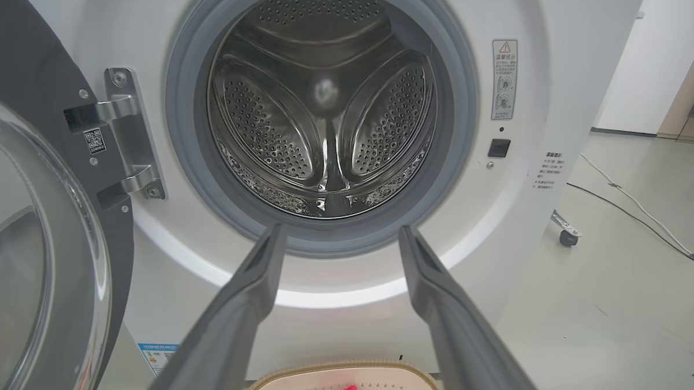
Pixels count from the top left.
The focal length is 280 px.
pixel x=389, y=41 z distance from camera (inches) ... 11.8
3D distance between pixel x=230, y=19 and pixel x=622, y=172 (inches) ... 88.5
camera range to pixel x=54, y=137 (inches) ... 7.5
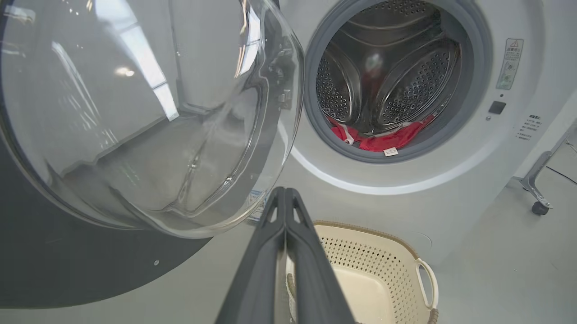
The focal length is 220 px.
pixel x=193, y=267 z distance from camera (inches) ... 18.9
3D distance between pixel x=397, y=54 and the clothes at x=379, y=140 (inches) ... 13.5
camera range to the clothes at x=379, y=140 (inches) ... 18.2
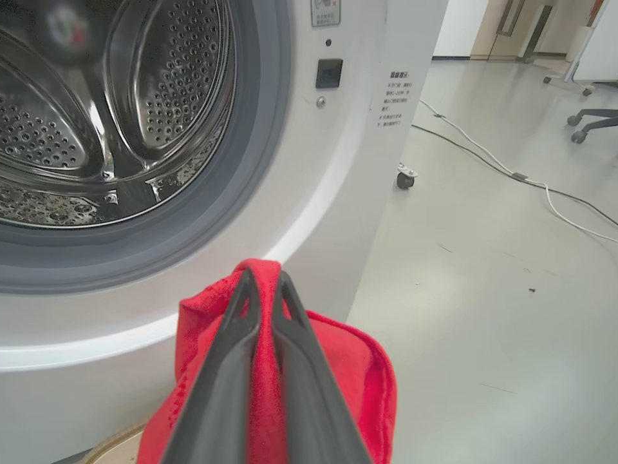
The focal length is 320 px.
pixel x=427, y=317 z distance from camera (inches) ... 26.8
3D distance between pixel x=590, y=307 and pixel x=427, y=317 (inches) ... 15.9
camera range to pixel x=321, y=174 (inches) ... 11.0
